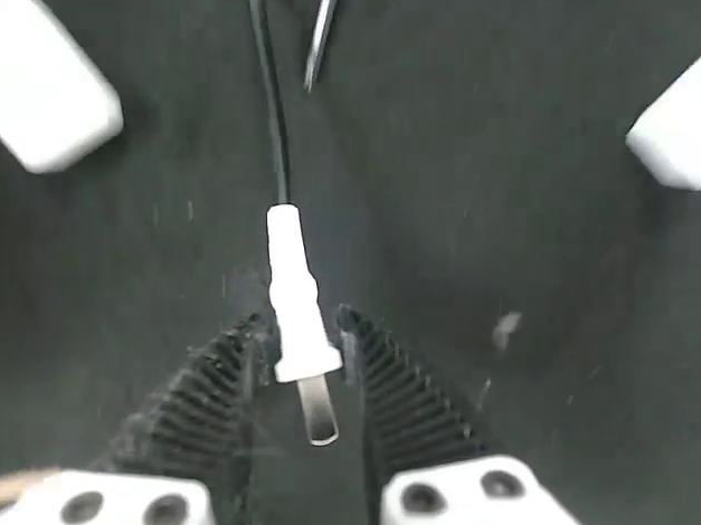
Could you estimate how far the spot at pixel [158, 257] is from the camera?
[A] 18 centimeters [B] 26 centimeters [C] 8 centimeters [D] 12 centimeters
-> A
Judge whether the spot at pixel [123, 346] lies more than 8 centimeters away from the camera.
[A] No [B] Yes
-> B
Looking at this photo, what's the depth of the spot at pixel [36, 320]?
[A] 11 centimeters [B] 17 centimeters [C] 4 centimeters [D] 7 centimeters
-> B
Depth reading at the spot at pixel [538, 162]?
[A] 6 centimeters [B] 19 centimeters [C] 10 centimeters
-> B
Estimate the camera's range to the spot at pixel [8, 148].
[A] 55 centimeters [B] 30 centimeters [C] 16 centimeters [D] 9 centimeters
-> C
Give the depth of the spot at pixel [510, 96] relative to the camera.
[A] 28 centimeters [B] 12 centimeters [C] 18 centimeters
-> C
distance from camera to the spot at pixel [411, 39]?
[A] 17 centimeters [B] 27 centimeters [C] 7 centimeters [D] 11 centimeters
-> A
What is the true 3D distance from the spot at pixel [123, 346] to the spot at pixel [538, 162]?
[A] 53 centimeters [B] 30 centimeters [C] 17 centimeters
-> C
